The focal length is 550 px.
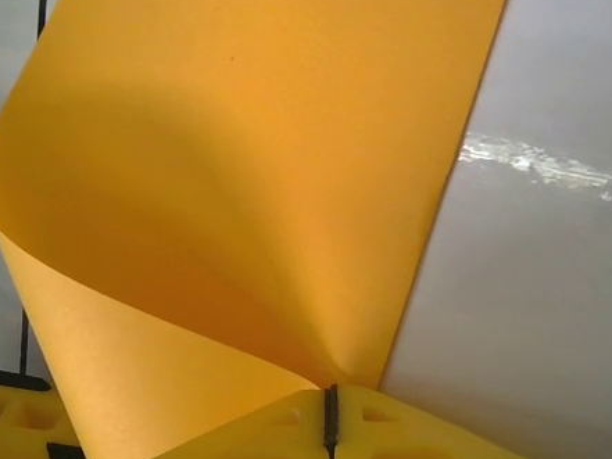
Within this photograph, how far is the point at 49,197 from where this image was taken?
0.415ft

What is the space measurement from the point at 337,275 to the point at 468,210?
2.5 centimetres

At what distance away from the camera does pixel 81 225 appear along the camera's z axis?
0.404 ft

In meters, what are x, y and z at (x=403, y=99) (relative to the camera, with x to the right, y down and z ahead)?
(0.015, -0.021, 0.085)

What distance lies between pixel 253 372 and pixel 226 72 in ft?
0.18

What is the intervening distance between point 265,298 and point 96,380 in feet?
0.12

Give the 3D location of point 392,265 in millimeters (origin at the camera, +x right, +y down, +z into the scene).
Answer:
(14, 6, 90)

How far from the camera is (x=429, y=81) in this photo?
8.3 cm

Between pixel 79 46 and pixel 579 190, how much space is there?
0.370 ft

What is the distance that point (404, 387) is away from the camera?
93mm

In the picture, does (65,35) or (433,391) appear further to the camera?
(65,35)

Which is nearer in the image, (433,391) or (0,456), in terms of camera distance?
(433,391)

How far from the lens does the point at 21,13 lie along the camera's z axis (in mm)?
157

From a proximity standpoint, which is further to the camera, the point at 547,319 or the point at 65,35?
the point at 65,35

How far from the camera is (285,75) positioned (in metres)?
0.10

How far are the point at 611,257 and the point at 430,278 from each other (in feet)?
0.09

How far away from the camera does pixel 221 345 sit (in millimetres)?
103

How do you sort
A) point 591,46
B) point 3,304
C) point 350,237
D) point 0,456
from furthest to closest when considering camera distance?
point 3,304 > point 0,456 > point 350,237 > point 591,46

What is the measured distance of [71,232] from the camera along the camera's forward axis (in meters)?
0.12

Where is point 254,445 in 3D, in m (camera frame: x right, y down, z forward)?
(-0.007, 0.028, 0.071)

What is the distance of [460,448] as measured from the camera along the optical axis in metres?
0.07

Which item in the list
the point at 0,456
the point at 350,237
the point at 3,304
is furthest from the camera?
the point at 3,304

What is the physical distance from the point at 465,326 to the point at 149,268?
0.218ft
